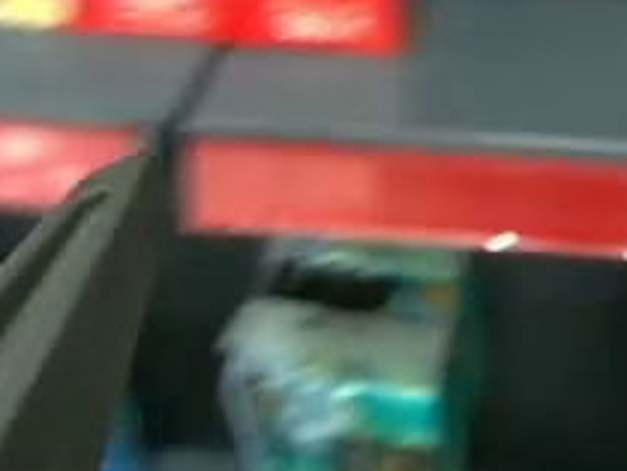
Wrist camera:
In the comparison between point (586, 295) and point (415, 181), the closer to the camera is point (415, 181).
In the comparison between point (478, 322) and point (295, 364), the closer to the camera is point (295, 364).
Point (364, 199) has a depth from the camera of 42.9cm.
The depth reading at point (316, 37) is 47.6cm.
